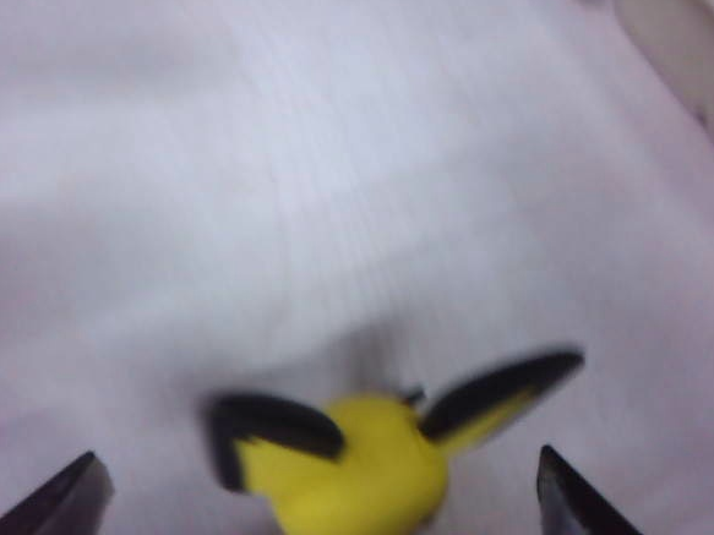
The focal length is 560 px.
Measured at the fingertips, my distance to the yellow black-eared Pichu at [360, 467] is 0.3 inches.
